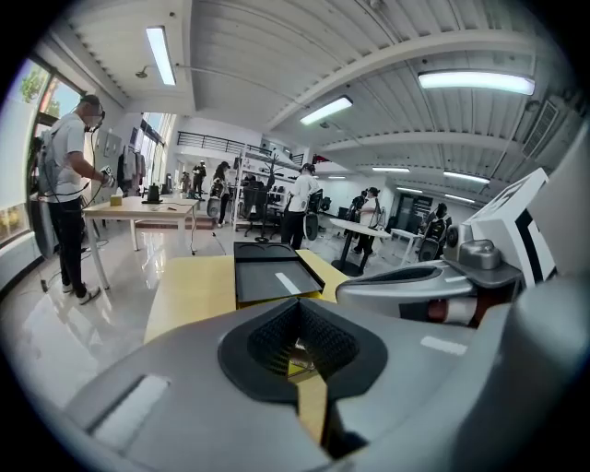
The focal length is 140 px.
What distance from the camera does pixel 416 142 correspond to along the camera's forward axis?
290.92 inches

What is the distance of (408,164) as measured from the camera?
12537mm

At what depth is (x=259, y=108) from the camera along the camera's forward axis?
26.610ft

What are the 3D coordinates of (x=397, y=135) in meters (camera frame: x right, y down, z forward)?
(7.546, -7.719, 8.073)

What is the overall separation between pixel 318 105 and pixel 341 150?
7829 millimetres

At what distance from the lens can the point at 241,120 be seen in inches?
370.48

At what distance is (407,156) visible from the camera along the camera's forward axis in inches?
426.25

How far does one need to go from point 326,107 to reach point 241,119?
7852 mm

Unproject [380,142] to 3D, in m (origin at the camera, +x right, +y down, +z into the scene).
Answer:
(6.695, -7.727, 9.443)

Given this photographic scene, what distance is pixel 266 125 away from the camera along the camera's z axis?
1059.9 cm

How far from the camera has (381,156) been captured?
12.966 meters

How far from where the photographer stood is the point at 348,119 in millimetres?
8271

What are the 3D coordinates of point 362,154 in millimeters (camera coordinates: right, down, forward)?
(7178, -9221, 13899)

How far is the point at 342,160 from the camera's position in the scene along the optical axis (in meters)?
16.848

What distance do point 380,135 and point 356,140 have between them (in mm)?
2143
